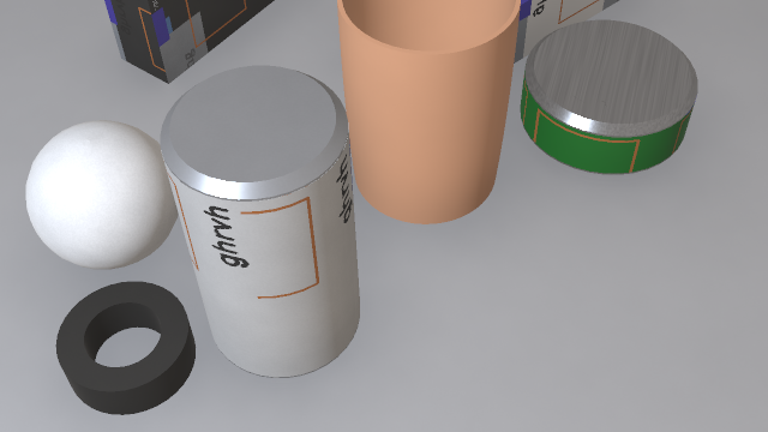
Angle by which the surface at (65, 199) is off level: 48 deg
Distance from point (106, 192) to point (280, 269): 9.9 centimeters
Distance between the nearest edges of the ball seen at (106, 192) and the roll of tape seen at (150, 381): 0.8 centimeters
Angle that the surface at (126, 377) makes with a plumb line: 90 deg
